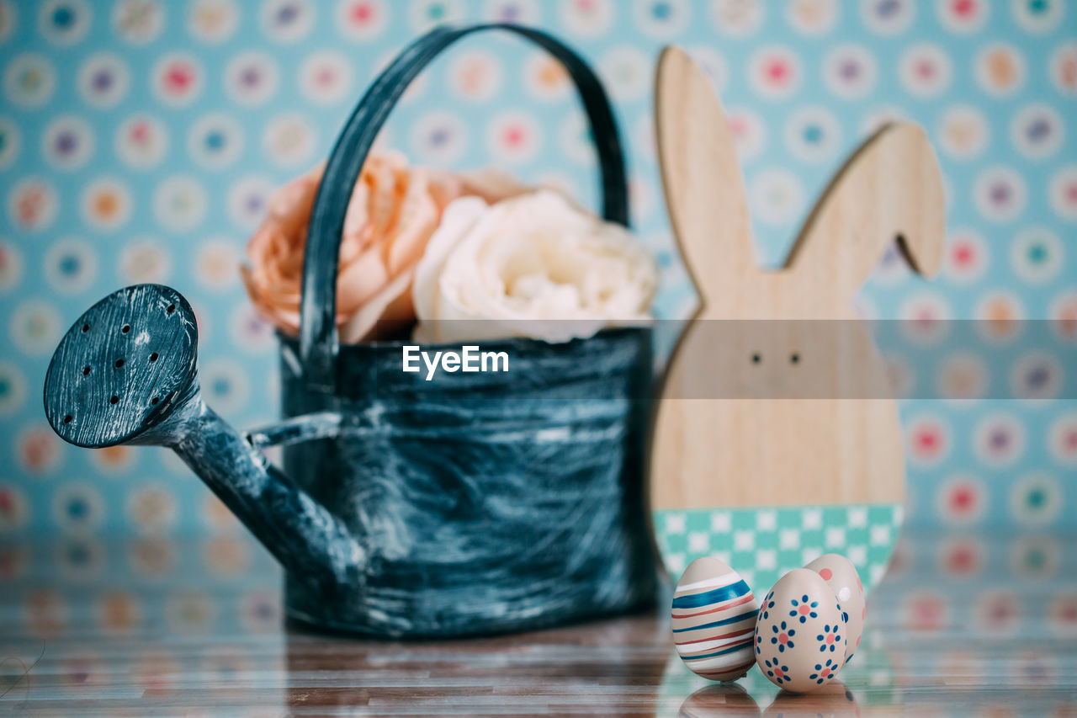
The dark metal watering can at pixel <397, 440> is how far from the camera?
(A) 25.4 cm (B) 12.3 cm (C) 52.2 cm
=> (C)
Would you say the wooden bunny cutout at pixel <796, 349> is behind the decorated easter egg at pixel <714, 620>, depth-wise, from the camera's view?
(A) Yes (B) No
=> (A)
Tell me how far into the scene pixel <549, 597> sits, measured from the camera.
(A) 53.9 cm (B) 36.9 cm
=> (A)
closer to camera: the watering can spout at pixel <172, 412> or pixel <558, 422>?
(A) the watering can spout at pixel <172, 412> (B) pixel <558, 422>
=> (A)
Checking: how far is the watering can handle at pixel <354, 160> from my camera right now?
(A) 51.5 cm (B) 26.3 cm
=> (A)
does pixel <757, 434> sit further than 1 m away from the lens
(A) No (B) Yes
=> (A)
